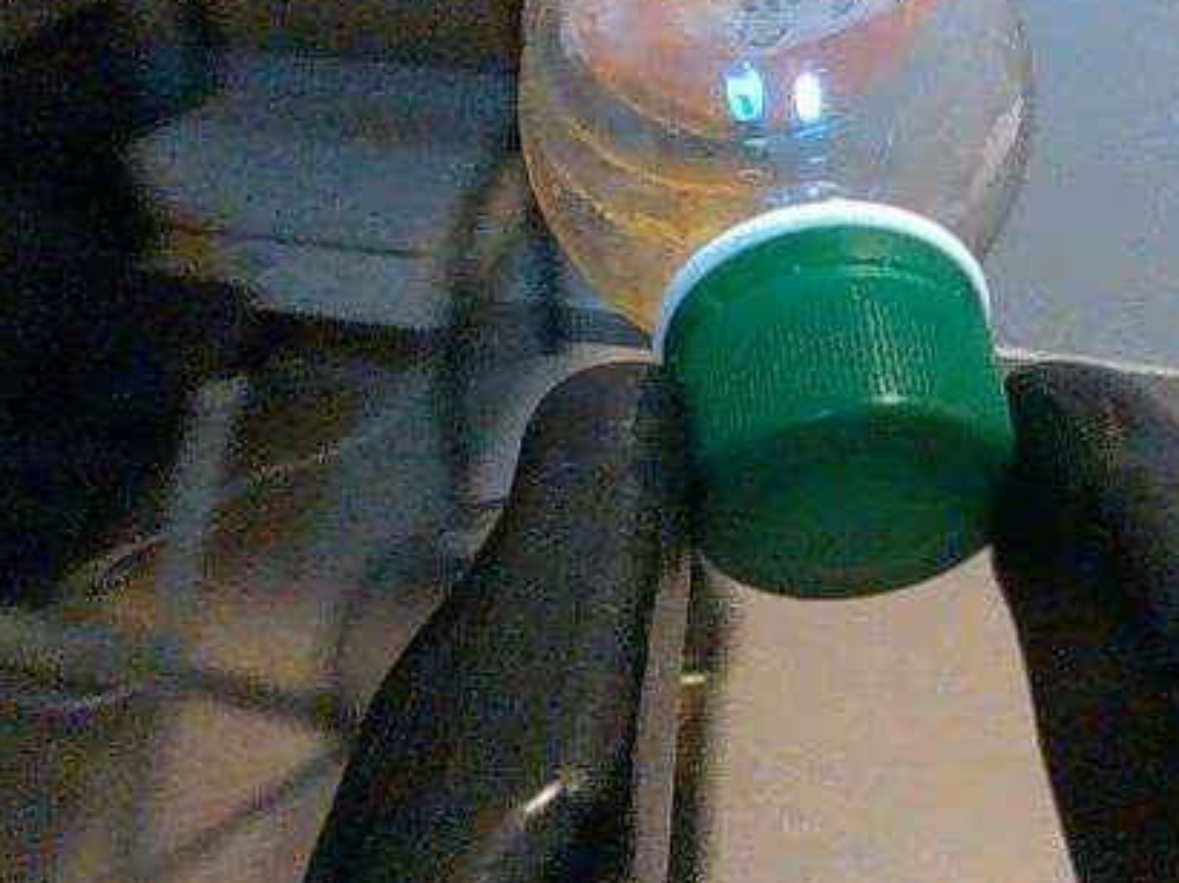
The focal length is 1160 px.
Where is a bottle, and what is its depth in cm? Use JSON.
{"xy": [774, 53], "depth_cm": 11.4}
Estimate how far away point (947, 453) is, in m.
0.09
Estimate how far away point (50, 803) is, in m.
0.84
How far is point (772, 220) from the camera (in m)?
0.10
